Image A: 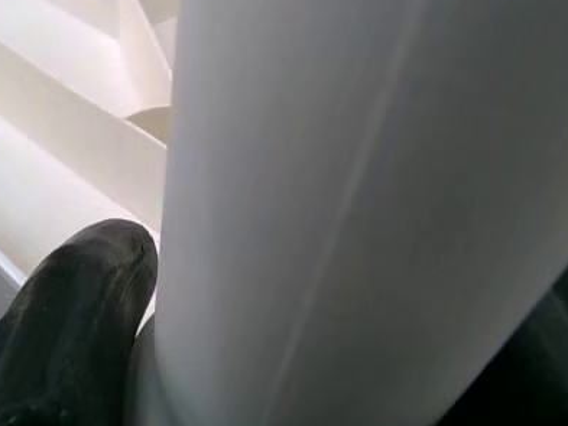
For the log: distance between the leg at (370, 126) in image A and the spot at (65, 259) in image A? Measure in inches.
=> 1.6 inches.
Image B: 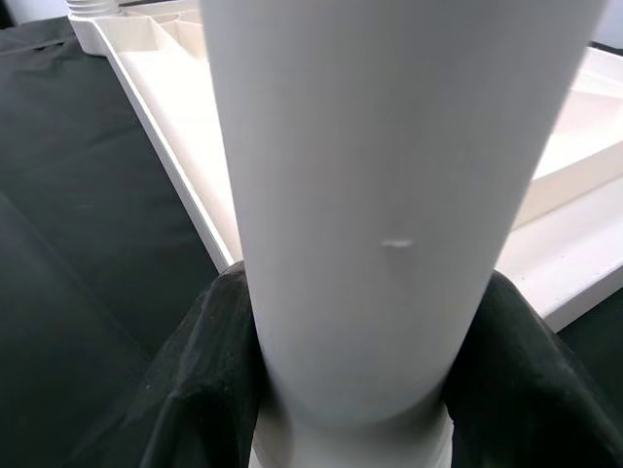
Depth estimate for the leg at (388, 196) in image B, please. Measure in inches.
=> 2.2 inches.
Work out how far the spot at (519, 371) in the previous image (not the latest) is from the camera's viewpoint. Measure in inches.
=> 2.5 inches.
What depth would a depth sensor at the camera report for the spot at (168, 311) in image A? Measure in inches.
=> 2.5 inches.
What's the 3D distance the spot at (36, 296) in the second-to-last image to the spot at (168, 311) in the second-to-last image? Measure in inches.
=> 0.6 inches.
